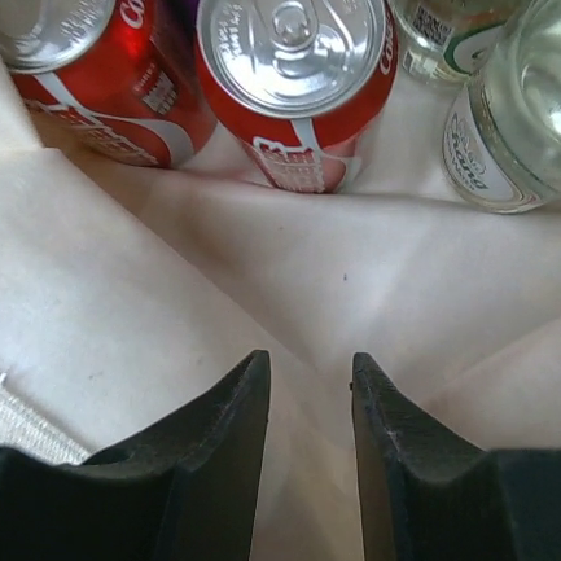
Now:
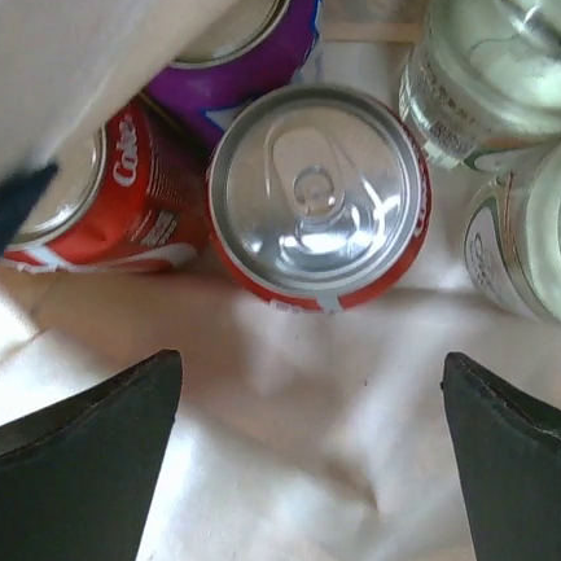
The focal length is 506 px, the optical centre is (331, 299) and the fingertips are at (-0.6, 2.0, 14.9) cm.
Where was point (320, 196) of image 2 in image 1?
[296, 28]
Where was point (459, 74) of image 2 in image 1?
out of view
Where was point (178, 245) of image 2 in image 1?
[175, 126]
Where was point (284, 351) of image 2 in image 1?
[269, 242]
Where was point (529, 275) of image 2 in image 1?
[504, 134]
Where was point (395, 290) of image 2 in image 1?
[378, 193]
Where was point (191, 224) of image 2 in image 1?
[187, 108]
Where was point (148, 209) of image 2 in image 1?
[151, 62]
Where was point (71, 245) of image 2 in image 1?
[81, 80]
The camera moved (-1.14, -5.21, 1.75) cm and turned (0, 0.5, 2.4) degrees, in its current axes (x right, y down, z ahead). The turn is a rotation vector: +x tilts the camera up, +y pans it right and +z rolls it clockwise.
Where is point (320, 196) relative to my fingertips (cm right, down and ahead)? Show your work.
Same point in image 1: (296, 28)
Lens distortion: small
Corrected for the turn = (296, 28) rotated by (0, -0.5, -2.4) degrees = (280, 30)
Parallax in y = 30 - 196 = -166 px
Pixels from centre = 30 - 299 = -269 px
Depth = (focal length × move down - pixels from centre × move ahead) / parallax = (506 × (-5.21) - (-269) × 1.75) / (-166) = (-2636.26 - (-470.75)) / (-166) = -2165.51 / (-166) = 13.0 cm
Right of the camera = (x - centre x) × depth / focal length = (320 - 331) × 13.0 / 506 = -0.3 cm
Down from the camera = (y - centre y) × depth / focal length = (196 - 299) × 13.0 / 506 = -2.6 cm
Offset = (right, down, depth) - fingertips = (-0.3, -2.6, 13.0) - (-0.6, 2.0, 14.9) = (0.3, -4.6, -1.9) cm
Would the fingertips close on that exact spot? no
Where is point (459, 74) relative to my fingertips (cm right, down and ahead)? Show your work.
Same point in image 1: out of view, so can't triangulate
Depth ≈ 14.3 cm
Right of the camera = (x - centre x) × depth / focal length = (459 - 331) × 14.3 / 506 = 3.6 cm
Down from the camera = (y - centre y) × depth / focal length = (74 - 299) × 14.3 / 506 = -6.4 cm
Offset = (right, down, depth) - fingertips = (3.6, -6.4, 14.3) - (-0.6, 2.0, 14.9) = (4.2, -8.4, -0.6) cm
Would the fingertips close on that exact spot? no
